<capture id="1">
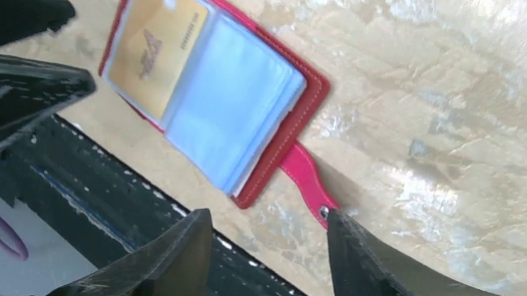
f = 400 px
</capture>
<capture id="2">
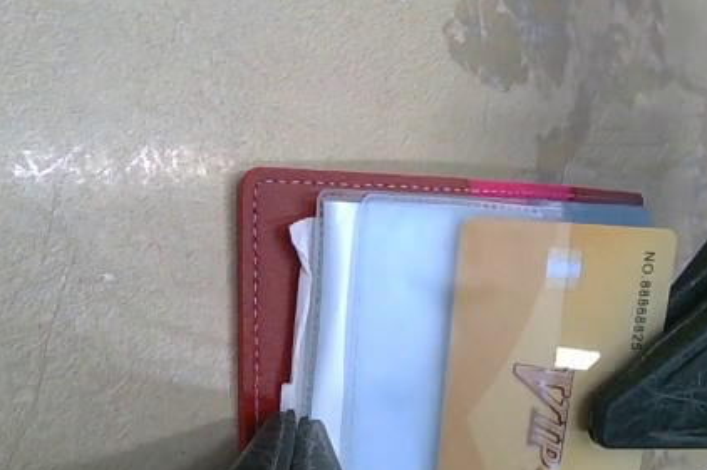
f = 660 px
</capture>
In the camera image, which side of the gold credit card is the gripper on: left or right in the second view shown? left
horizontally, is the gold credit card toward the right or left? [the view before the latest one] left
